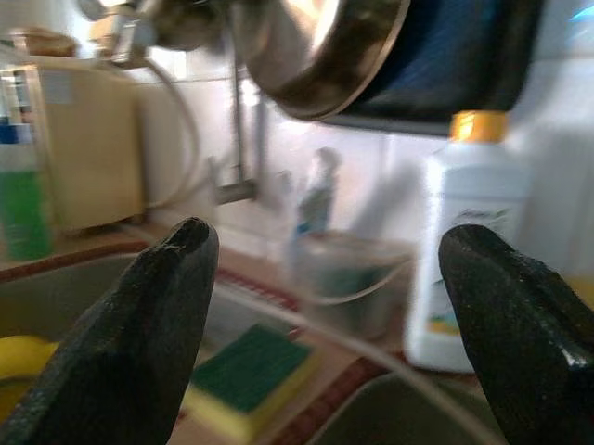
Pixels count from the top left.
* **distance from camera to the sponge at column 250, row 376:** 28 centimeters
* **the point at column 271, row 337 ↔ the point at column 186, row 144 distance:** 43 centimeters
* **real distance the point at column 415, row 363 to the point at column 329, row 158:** 20 centimeters
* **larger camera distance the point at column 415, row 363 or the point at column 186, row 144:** the point at column 186, row 144
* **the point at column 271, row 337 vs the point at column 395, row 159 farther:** the point at column 395, row 159
